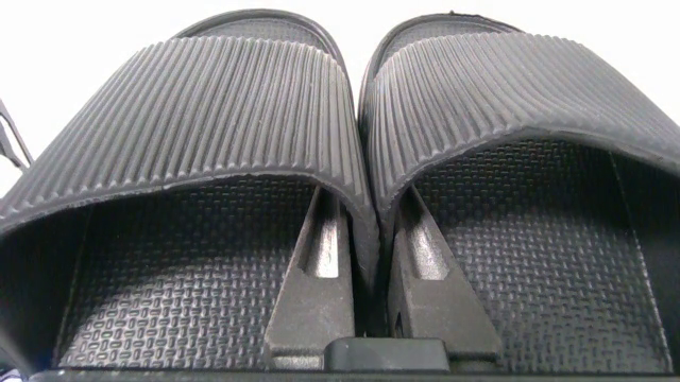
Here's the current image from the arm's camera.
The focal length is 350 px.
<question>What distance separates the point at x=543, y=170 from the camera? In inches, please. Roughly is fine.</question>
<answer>5 inches</answer>
